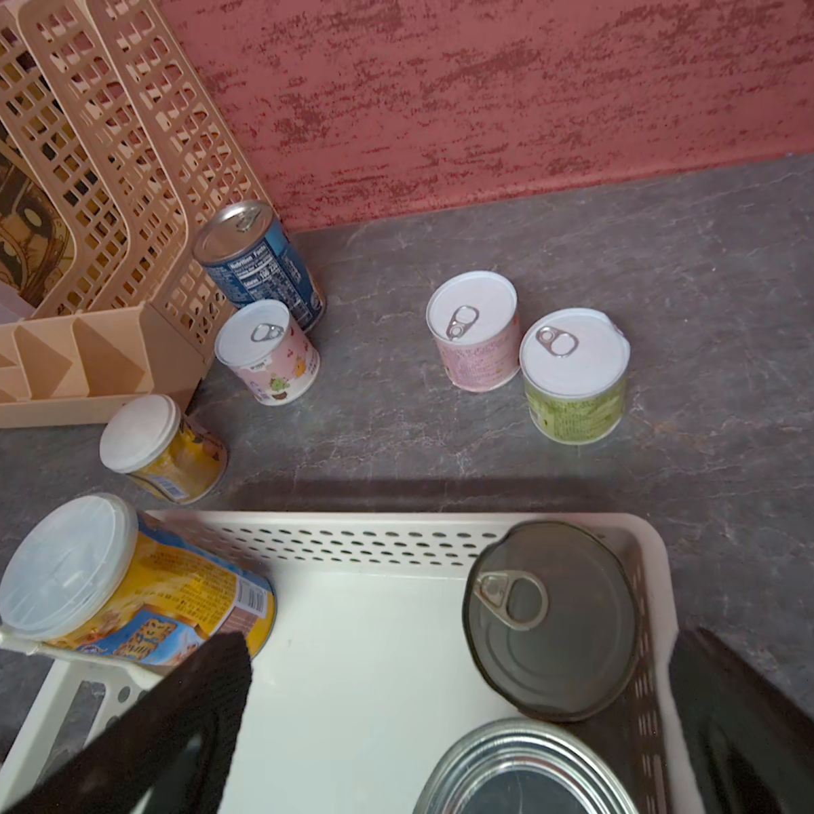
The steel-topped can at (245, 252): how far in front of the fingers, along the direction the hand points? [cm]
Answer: 36.0 centimeters
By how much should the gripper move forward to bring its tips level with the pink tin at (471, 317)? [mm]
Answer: 293 millimeters
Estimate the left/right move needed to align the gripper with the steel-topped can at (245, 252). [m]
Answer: left: 0.190 meters
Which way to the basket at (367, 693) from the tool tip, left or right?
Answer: left
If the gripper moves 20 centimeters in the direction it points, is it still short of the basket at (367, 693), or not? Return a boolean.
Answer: false
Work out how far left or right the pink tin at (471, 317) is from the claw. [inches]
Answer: right: 0.5 inches
